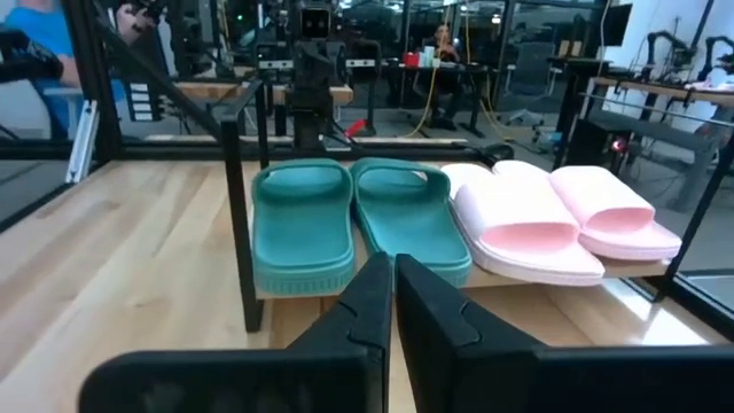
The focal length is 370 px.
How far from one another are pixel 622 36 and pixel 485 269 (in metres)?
4.258

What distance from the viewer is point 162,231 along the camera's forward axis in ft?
1.514

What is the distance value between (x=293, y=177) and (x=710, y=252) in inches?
110.60

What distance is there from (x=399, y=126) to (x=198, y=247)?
429.7cm

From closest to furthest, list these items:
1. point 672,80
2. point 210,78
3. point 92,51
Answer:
point 92,51
point 210,78
point 672,80

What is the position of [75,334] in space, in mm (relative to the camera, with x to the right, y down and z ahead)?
(-237, 107, 303)

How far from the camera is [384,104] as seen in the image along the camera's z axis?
478.4cm

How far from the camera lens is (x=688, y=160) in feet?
9.686

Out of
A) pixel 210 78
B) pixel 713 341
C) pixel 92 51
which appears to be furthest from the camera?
pixel 210 78

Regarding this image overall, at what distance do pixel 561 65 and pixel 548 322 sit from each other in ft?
14.705

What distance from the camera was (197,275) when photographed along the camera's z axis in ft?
1.256

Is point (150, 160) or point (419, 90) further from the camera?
point (419, 90)

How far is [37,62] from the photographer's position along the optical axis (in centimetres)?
88.2

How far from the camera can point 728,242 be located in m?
2.330

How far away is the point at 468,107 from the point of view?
4907 millimetres

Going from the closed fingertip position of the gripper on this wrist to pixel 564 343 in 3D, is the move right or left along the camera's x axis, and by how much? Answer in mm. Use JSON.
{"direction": "right", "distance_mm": 162}

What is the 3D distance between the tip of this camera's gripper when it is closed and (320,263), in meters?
0.171

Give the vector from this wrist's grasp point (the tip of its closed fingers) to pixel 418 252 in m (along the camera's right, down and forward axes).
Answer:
(0.033, 0.021, 0.197)

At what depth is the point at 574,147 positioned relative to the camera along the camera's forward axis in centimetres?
347.0

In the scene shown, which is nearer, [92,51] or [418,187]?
[418,187]

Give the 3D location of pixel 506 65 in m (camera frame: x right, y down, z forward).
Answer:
(1.812, -1.760, 4.741)

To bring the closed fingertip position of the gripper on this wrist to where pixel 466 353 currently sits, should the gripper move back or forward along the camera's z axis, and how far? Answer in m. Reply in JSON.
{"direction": "back", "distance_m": 0.050}

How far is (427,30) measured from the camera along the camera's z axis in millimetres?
4435

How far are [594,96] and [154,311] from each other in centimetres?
391.2

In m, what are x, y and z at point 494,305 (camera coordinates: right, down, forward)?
(0.127, 0.099, 0.362)

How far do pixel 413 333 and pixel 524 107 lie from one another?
18.245 feet

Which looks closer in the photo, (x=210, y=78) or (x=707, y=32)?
(x=210, y=78)
